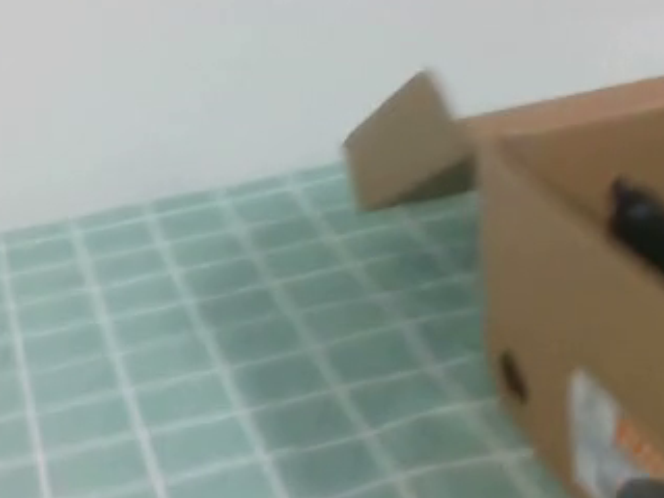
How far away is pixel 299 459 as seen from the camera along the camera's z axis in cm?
53.0

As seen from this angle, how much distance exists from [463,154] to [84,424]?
21.1 cm

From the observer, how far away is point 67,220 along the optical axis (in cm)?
78.0

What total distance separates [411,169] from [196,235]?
0.624 ft

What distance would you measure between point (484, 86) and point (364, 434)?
0.358 m

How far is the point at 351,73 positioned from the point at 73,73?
176 mm

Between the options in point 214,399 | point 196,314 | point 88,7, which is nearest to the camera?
point 214,399

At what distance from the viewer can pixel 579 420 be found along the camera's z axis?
1.517ft

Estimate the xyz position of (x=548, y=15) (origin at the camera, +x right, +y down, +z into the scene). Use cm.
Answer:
(13.7, -14.8, 82.5)

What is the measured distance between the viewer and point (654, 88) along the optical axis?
73.6cm

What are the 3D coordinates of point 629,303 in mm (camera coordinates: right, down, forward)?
(94, 18, 407)

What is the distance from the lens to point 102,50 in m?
0.742

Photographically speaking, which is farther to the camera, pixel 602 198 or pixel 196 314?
pixel 196 314

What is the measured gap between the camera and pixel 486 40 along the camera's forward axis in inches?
32.31

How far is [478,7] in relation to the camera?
808 mm

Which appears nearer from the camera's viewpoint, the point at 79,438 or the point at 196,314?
the point at 79,438

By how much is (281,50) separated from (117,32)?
10.3 cm

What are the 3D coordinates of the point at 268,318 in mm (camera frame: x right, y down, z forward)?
(-32, 36, 641)

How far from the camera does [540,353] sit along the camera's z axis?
48.5 cm

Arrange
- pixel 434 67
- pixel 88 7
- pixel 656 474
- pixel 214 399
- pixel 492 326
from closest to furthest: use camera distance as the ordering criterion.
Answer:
pixel 656 474
pixel 492 326
pixel 214 399
pixel 88 7
pixel 434 67

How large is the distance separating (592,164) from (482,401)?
0.112 metres

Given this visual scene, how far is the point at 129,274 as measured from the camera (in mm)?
704

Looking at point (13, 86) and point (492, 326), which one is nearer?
point (492, 326)
